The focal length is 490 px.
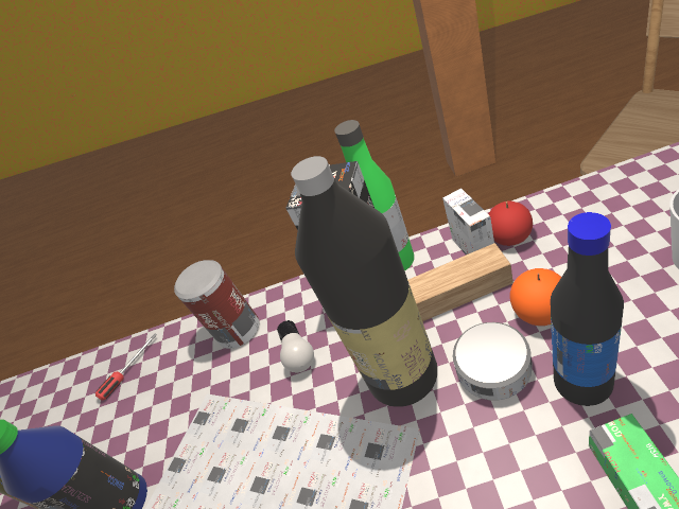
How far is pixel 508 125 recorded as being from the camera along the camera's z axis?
2.252 metres

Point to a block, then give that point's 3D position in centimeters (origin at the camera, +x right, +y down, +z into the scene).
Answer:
(460,281), at (15.3, 3.4, 60.7)

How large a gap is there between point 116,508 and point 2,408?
1.152 ft

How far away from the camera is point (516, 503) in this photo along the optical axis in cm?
45.3

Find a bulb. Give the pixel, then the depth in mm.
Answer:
(294, 348), 618 mm

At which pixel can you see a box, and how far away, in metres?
(468, 222), 0.613 metres

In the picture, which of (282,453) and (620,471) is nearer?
(620,471)

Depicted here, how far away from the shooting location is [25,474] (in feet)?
1.587

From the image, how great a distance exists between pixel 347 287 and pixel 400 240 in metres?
0.268

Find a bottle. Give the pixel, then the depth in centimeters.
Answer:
(362, 286), 41.9 centimeters

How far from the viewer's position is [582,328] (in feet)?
1.318

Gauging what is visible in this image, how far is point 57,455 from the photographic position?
49.9 centimetres

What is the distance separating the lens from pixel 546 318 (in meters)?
0.537

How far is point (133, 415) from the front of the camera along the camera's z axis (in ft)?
2.254

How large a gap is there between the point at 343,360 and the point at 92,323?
1923mm

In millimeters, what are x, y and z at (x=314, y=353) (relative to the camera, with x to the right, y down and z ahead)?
(-32, 132, 656)

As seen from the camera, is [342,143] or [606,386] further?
[342,143]

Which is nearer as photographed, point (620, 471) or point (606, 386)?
point (620, 471)

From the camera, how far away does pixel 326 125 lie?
2.803 metres

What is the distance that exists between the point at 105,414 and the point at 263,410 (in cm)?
24.5

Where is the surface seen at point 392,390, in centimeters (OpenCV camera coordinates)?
(5.9, 15.0, 53.7)
